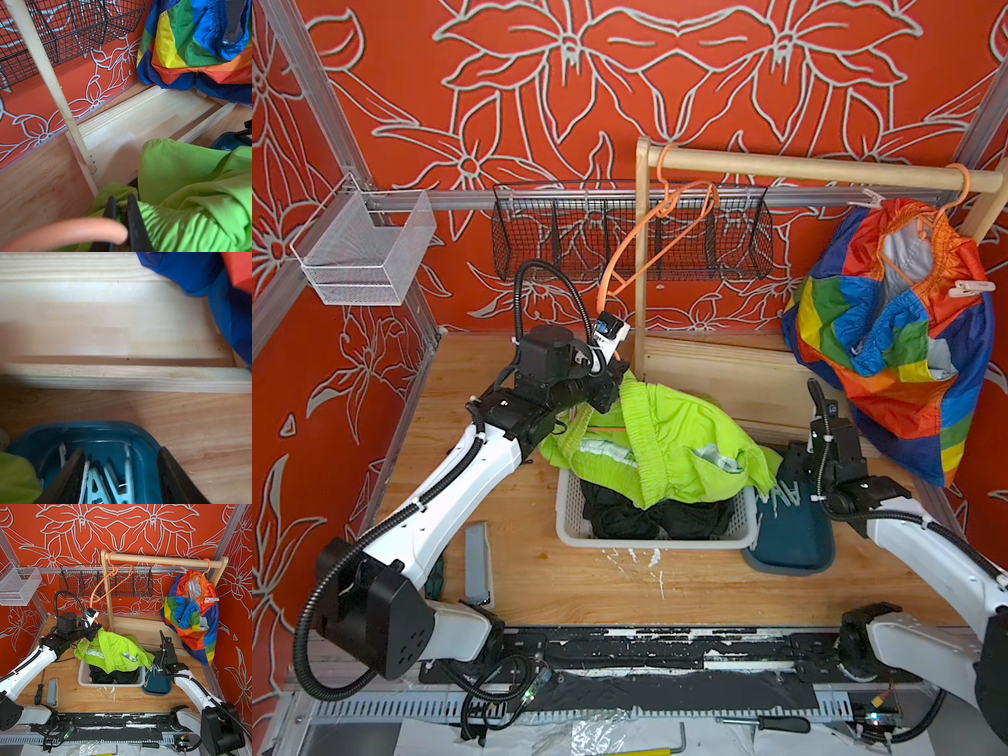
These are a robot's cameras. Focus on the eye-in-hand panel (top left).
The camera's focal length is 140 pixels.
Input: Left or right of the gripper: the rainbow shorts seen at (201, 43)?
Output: right
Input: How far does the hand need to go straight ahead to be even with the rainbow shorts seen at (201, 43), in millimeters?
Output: About 368 millimeters along the axis.
